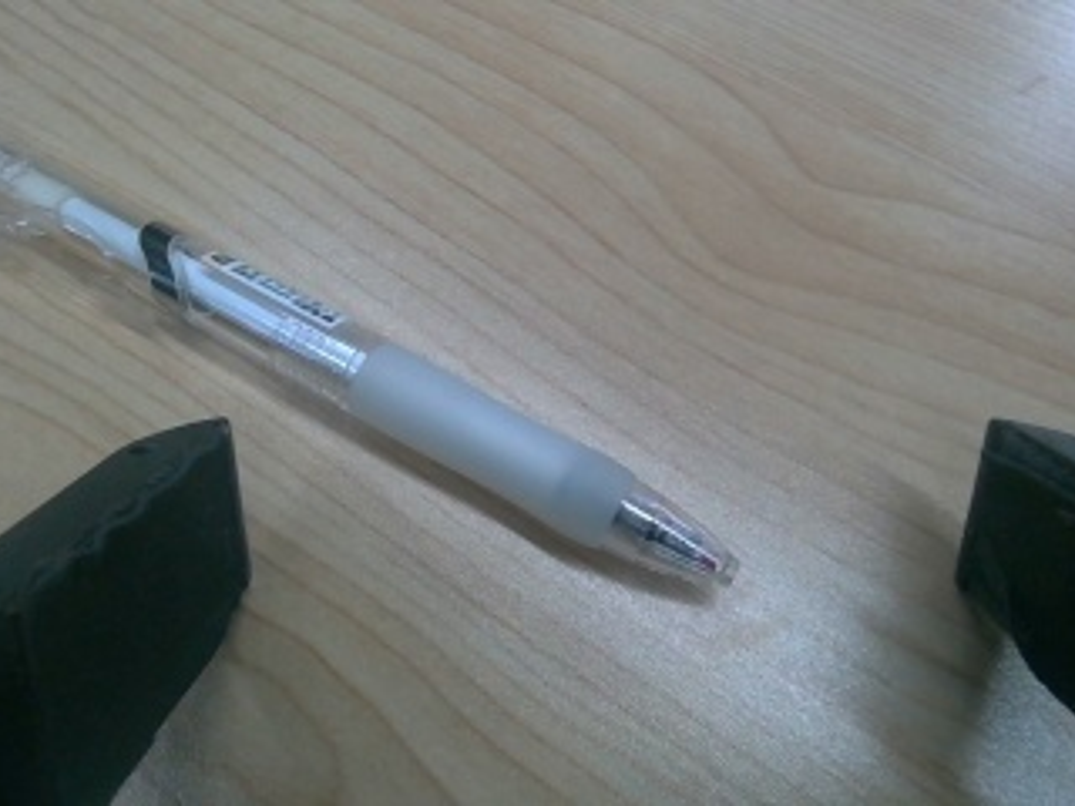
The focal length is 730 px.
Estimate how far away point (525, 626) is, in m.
0.093
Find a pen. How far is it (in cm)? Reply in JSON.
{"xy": [1, 193], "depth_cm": 11.7}
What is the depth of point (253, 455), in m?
0.104
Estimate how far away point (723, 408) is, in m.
0.107
